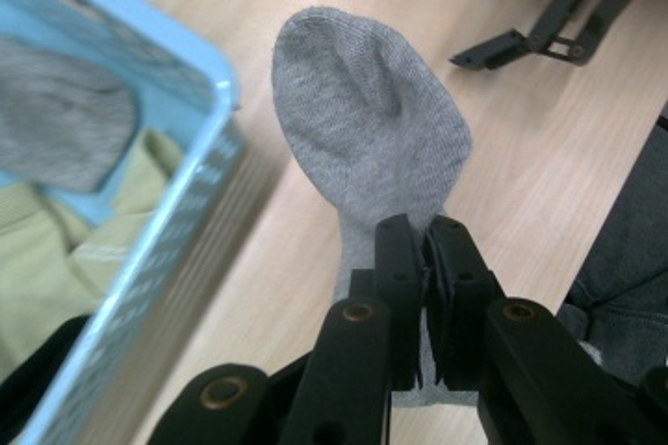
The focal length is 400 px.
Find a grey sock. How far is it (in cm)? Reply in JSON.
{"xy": [60, 110], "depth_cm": 19.7}
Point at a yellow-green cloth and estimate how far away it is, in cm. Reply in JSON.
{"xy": [54, 260], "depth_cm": 20.1}
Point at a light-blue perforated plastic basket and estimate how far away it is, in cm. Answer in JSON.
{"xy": [114, 32], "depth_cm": 16.2}
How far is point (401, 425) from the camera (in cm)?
24.9
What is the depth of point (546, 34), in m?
0.21
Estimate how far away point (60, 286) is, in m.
0.20
